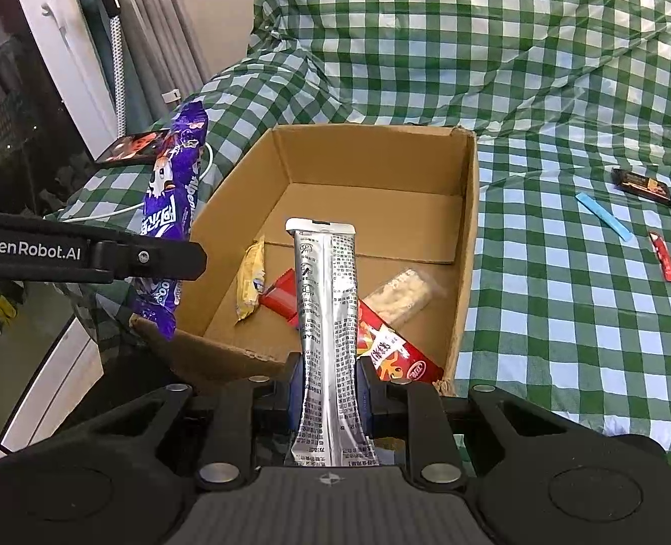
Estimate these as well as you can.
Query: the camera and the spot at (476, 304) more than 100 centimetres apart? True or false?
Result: false
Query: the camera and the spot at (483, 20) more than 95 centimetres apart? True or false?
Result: false
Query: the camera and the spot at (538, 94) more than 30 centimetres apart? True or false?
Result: true
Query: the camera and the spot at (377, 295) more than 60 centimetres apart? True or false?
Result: false
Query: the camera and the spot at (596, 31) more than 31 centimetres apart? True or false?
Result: true
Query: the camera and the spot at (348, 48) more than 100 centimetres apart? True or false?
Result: false
